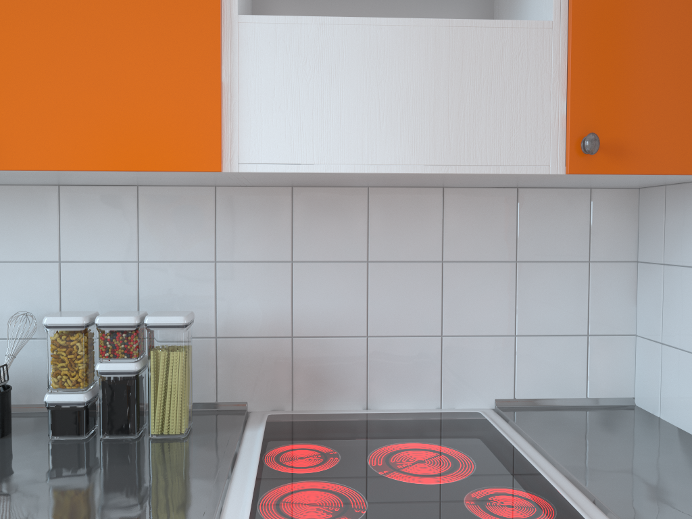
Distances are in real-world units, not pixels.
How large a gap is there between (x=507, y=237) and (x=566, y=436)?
48 centimetres

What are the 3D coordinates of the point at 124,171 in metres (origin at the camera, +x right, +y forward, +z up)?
(-0.37, 1.10, 0.15)

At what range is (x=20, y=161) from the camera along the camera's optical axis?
108 centimetres

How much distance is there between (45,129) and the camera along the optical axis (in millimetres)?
1083

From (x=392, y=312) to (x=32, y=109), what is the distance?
90 centimetres

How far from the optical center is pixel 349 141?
1.12 meters

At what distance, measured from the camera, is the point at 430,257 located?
149cm

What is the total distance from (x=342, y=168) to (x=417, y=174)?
0.15 m

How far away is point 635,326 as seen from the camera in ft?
4.99

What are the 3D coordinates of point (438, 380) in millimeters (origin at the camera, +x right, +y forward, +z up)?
(278, 1501, -319)

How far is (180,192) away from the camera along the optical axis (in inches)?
57.2

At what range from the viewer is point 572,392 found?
4.98ft

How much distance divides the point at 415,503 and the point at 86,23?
101cm

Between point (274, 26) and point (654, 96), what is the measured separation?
728 mm

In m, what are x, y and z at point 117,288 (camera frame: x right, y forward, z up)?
(-0.51, 1.46, -0.09)

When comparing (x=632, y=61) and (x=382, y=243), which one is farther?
(x=382, y=243)

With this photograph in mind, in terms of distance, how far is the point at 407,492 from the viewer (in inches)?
39.8

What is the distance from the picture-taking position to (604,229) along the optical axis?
59.3 inches

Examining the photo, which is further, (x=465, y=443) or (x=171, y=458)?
(x=465, y=443)

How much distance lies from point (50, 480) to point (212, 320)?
52 cm

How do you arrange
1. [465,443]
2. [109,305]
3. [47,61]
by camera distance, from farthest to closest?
[109,305] → [465,443] → [47,61]

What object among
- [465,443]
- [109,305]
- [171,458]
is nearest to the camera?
[171,458]

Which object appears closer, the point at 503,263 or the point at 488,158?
the point at 488,158
